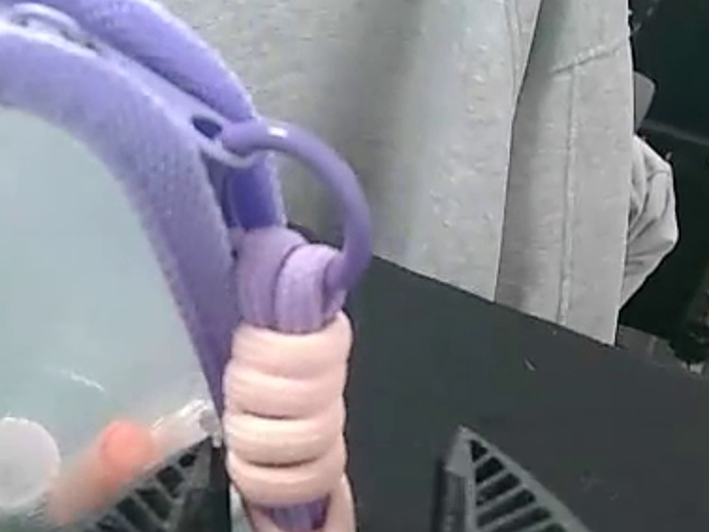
Operator: Find the depth of the point at (x=551, y=219).
Robot: Around 63.7 centimetres.
Operator: I'm trying to tell which is farther from the camera, the point at (x=439, y=378) or the point at (x=222, y=36).
Robot: The point at (x=222, y=36) lies farther out.
Operator: The point at (x=585, y=62) vs the point at (x=243, y=465): is the first one nearer the camera?
Robot: no
Operator: Where along the depth axis is the point at (x=140, y=136), counting from the camera?
Robot: It's about 11.4 centimetres away.
Operator: How far from the camera would you say the point at (x=322, y=485) is?
Robot: Roughly 12.0 centimetres.
Operator: What's the straight distance from the point at (x=140, y=136) over to the point at (x=222, y=36)?
Robot: approx 51.4 centimetres
